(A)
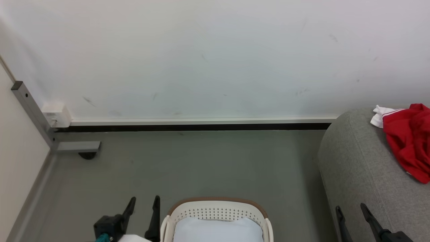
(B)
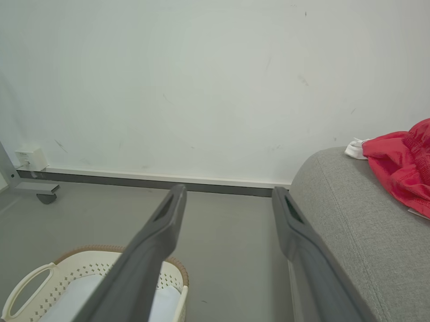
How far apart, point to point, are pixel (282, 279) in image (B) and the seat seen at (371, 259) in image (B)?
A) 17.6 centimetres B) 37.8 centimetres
B
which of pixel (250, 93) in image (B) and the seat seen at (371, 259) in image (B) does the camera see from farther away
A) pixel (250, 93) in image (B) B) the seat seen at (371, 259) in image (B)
A
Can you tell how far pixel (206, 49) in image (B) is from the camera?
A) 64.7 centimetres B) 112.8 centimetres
A
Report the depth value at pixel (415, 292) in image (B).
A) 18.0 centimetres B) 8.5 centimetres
A
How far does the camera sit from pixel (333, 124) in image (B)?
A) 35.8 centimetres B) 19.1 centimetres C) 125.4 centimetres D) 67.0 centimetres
D
